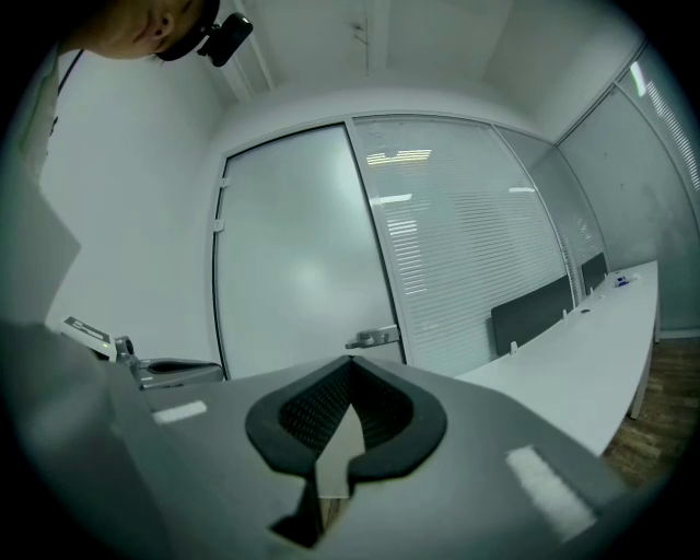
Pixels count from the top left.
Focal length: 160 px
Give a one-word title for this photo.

Office

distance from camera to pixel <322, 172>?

80.2 cm

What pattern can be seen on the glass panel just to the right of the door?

It shows thin horizontal lines, like those of window blinds.

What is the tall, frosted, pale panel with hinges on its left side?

A glass door

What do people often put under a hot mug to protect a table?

A coaster

